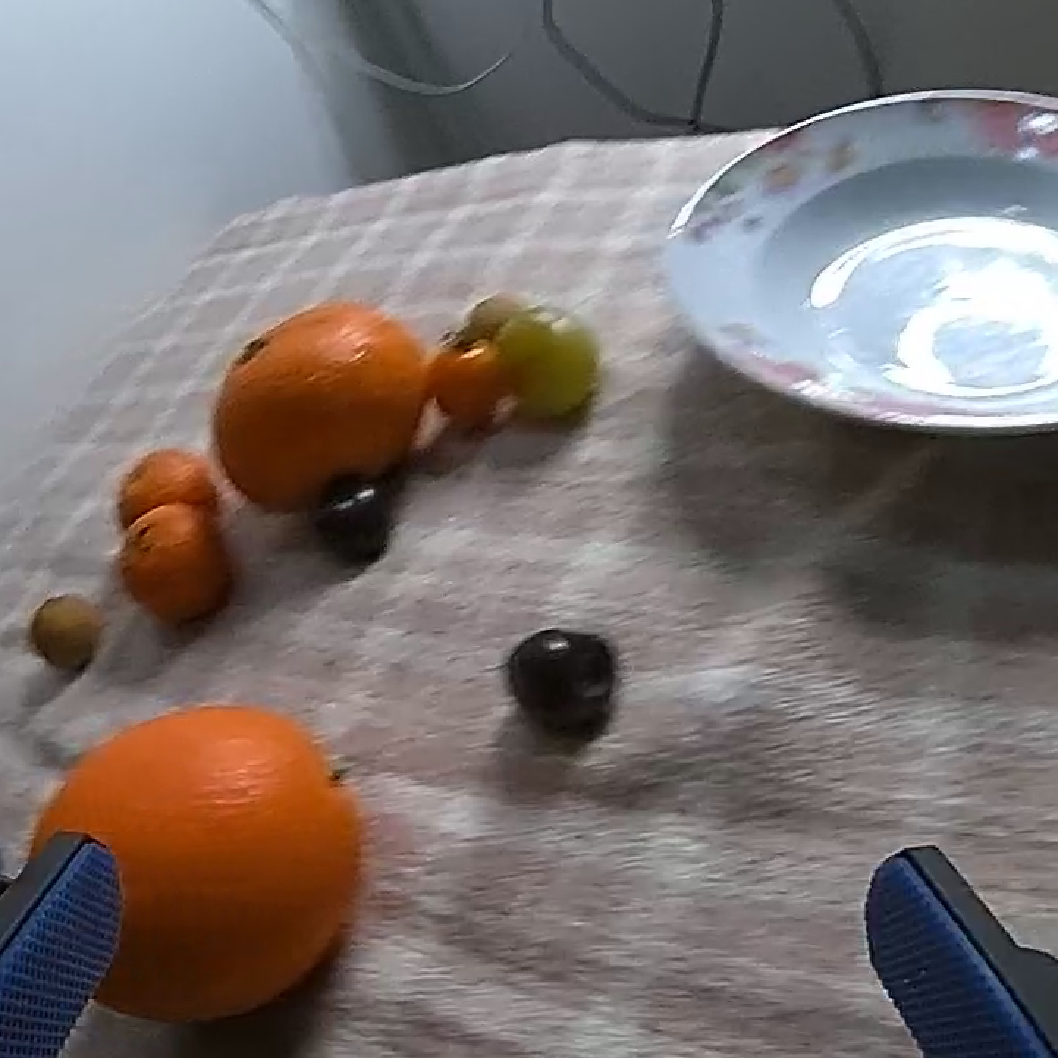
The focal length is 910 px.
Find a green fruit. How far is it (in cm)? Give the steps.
Location: (551, 355)
Opposite edges: (536, 309), (568, 415)
Size in pixels = √((568 − 536)² + (415 − 309)²) = 111 px
True size ≈ 3.5 cm
Distance from the camera = focal length × true size ÷ size in pixels = 910 × 3.5 ÷ 111 = 28.7 cm
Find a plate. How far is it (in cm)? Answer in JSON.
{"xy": [941, 263], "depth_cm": 25.4}
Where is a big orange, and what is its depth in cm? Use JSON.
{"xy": [225, 819], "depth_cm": 16.8}
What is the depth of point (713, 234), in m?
0.27
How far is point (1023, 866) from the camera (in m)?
0.15
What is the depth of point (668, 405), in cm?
27.3
